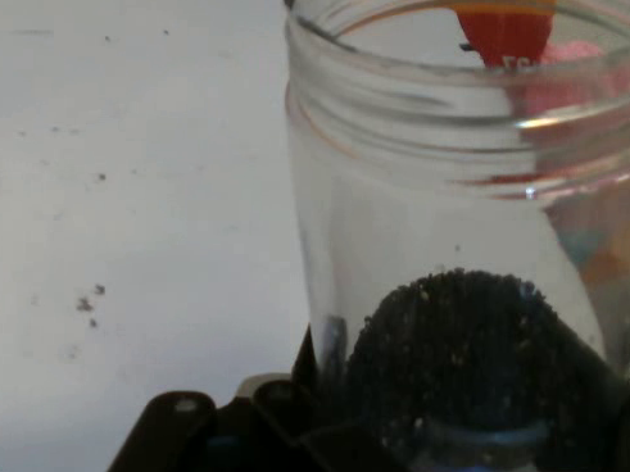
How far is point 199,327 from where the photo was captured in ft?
1.11

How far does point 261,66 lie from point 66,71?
0.407 ft

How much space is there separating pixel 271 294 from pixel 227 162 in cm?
10.3

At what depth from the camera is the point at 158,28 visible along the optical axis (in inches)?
20.99

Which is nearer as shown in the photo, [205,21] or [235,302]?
[235,302]

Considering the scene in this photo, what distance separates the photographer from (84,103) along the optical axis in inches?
18.27

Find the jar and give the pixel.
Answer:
(483, 169)

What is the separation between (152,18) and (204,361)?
0.31m

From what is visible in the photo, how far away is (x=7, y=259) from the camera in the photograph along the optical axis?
36.5cm

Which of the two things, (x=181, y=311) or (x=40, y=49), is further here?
(x=40, y=49)

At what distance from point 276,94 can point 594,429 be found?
37.0cm

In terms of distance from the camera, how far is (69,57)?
504 millimetres

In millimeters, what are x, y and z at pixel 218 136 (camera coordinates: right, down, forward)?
(-55, -57, 442)

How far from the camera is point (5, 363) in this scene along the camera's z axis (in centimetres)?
32.1

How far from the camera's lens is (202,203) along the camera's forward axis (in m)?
0.40

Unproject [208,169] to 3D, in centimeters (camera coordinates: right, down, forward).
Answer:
(-5.8, -3.6, 41.9)

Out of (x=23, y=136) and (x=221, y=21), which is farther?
(x=221, y=21)

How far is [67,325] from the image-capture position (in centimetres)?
33.7
